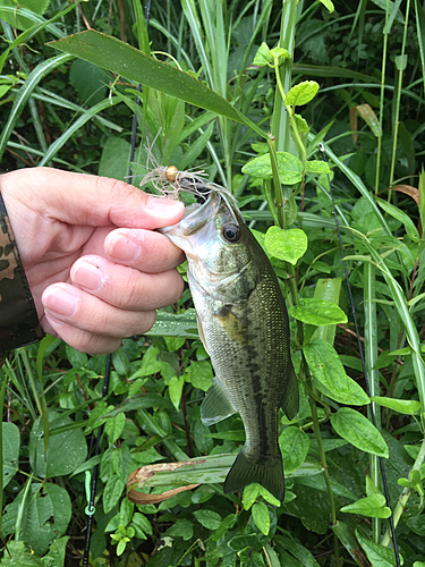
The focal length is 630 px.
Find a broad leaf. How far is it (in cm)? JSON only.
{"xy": [332, 374], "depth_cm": 35.0}
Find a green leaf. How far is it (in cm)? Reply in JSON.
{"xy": [149, 73], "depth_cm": 27.6}
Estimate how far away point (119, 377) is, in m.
0.505
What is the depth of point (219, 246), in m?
0.348
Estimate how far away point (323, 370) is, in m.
0.352
